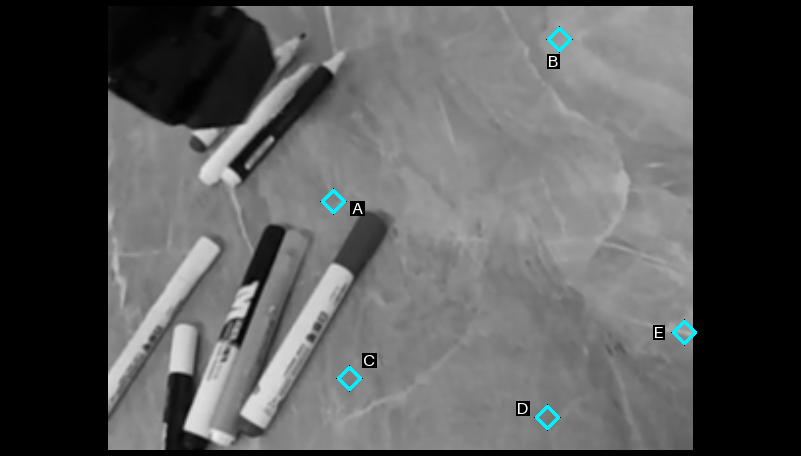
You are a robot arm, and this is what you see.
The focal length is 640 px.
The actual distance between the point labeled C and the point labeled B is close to 28 cm.
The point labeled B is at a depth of 44 cm.
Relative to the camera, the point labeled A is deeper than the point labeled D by 11 cm.
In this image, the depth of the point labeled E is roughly 30 cm.
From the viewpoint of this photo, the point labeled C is 34 cm away.
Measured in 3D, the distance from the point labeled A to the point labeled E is 23 cm.
